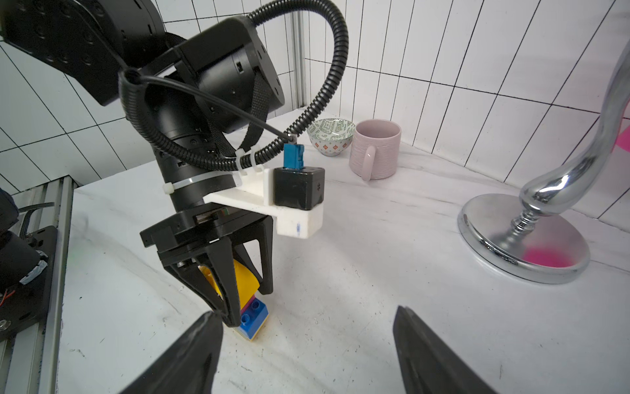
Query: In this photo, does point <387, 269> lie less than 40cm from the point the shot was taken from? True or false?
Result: True
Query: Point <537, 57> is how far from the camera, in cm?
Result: About 35.1cm
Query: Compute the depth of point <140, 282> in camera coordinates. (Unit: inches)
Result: About 12.7in
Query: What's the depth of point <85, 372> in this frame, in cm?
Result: About 24.4cm
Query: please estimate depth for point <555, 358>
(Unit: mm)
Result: About 230mm
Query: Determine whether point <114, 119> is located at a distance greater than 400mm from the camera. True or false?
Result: True
